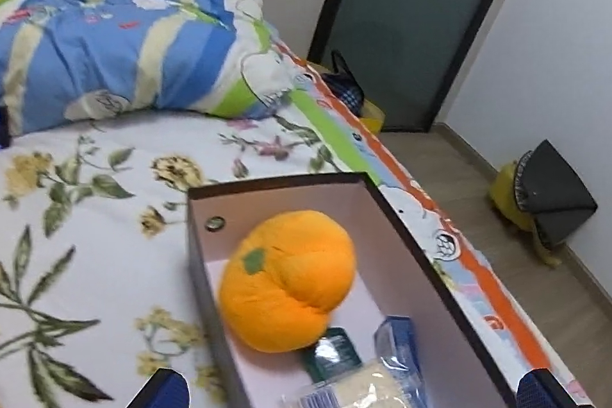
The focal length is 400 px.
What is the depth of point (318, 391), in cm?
33.3
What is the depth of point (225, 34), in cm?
58.9
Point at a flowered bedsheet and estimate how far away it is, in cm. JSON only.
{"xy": [49, 317], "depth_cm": 31.5}
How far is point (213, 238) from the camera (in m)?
0.411
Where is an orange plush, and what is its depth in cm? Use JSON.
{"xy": [288, 274], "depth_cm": 33.1}
